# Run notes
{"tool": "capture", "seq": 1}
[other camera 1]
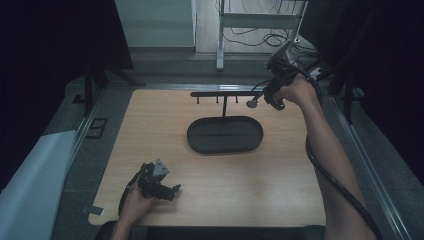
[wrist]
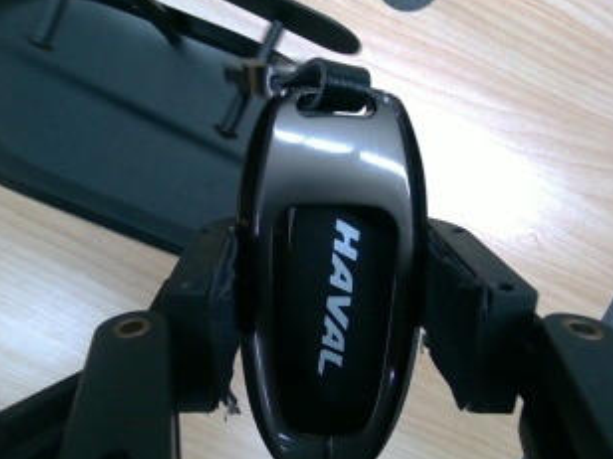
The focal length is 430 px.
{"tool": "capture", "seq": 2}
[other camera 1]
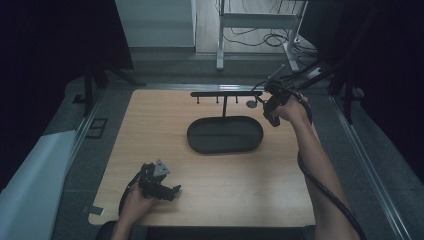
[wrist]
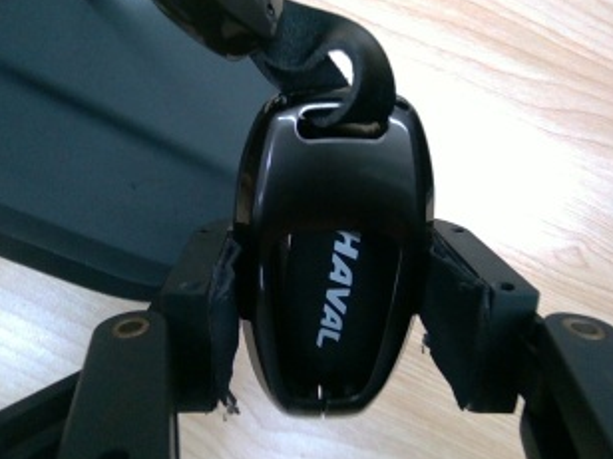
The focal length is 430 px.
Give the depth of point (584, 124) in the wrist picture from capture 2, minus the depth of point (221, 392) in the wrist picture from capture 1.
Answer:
0.160m
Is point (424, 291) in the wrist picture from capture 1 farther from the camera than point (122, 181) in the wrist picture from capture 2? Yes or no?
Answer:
no
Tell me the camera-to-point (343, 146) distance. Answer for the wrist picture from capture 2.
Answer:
0.089m
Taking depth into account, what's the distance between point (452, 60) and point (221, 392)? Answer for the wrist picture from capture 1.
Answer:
0.307m
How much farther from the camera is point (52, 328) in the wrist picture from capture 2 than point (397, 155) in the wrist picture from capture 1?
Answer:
0.140m
